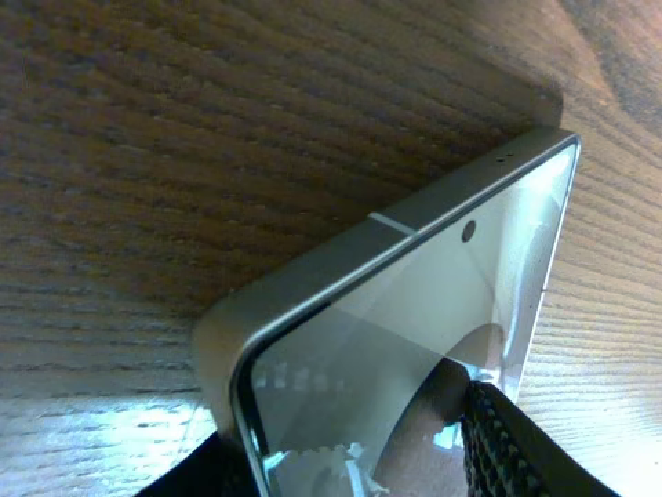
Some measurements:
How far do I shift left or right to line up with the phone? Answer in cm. left by 0.7
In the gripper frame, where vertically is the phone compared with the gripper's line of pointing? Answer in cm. up by 2.8
